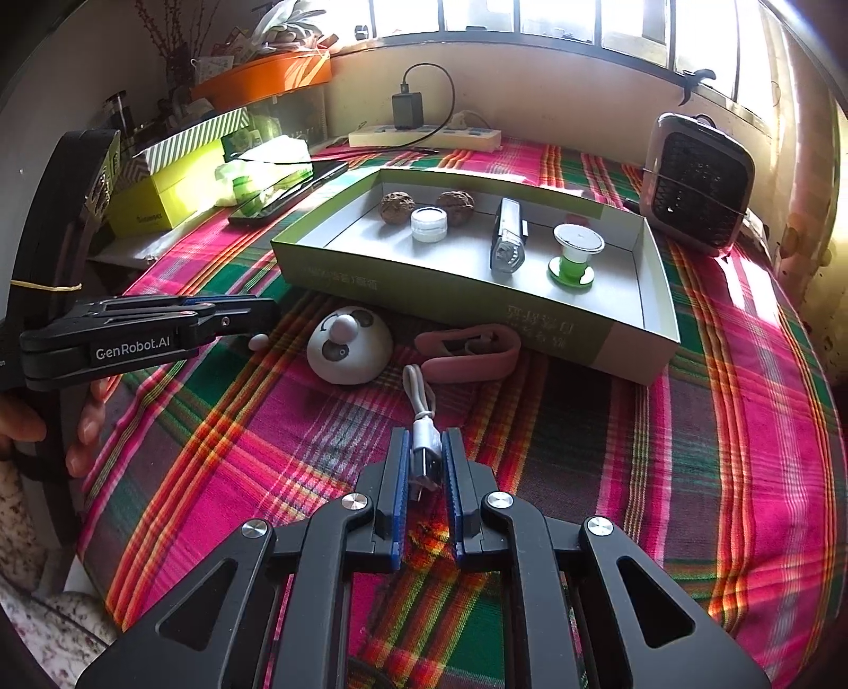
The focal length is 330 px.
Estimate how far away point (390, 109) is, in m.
0.513
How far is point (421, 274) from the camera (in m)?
0.157
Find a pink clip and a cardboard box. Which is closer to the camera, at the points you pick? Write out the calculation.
Pink clip: at (484, 352), depth ~ 16.0 cm
Cardboard box: at (628, 333), depth ~ 12.8 cm
Compare the depths: 12.8 < 16.0
Answer: cardboard box
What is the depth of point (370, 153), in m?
0.435
